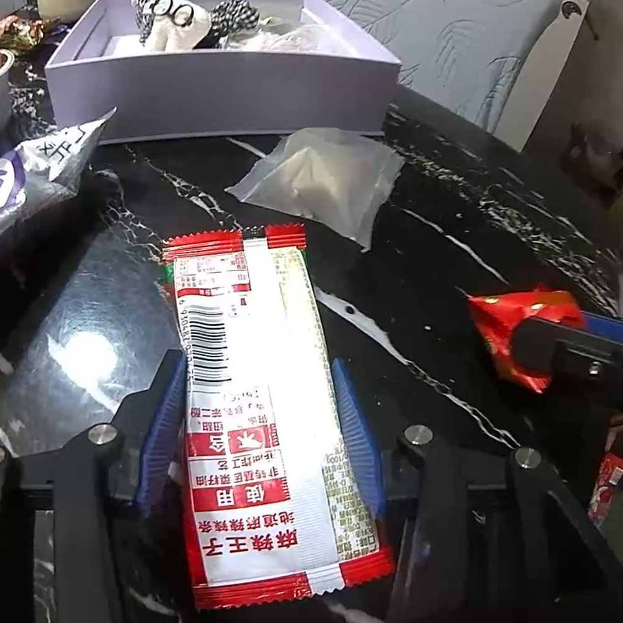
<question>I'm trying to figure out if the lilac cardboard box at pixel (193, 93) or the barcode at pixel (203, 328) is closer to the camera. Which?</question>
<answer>the barcode</answer>
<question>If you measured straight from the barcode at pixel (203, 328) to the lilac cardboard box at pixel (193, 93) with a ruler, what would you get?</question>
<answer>6 inches</answer>
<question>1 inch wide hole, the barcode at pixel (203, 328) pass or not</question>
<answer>yes</answer>
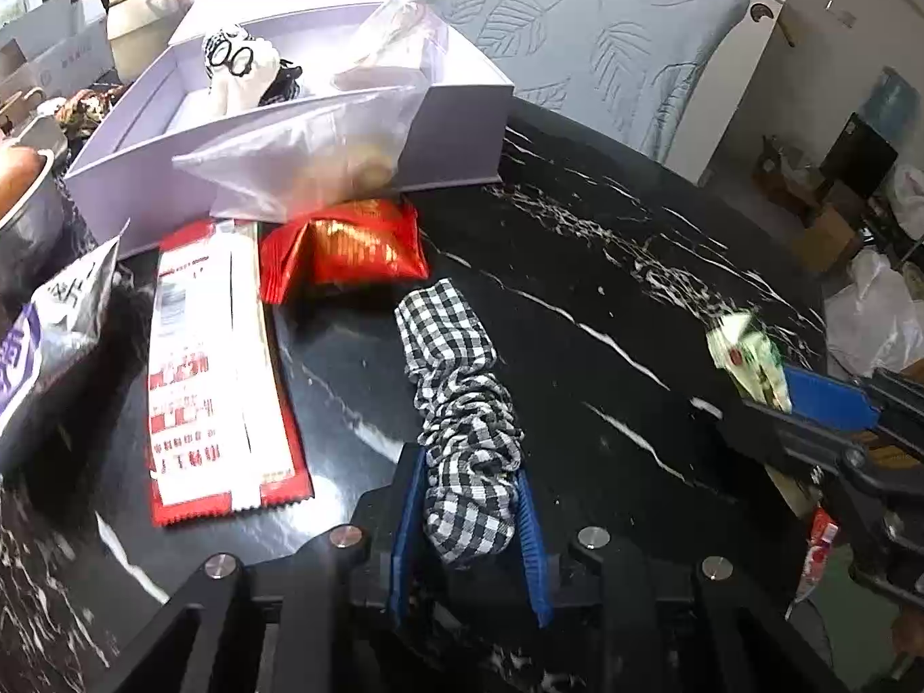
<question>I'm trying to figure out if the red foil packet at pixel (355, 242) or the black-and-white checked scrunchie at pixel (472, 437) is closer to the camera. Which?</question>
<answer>the black-and-white checked scrunchie</answer>
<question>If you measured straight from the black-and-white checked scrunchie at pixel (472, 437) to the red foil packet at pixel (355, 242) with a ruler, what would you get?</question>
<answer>3 inches</answer>
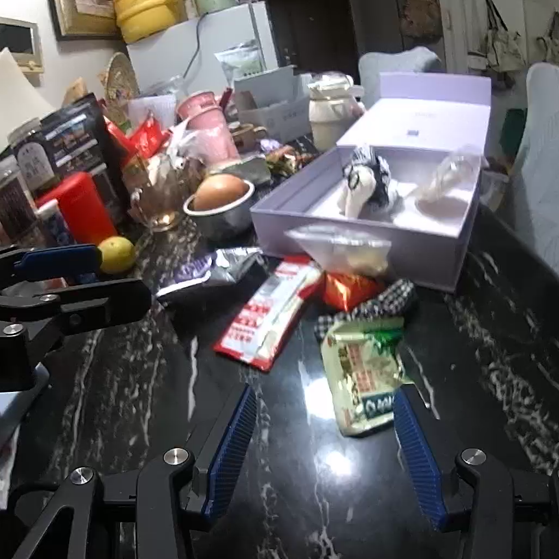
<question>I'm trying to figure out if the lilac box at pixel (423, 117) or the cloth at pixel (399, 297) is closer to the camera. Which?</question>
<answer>the cloth</answer>
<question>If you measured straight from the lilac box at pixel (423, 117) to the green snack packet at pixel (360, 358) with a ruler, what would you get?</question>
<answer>18 inches</answer>
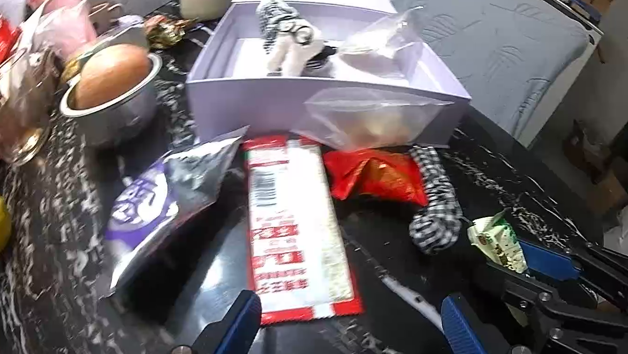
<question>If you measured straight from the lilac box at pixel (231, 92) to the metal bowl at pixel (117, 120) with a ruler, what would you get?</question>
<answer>4 inches</answer>
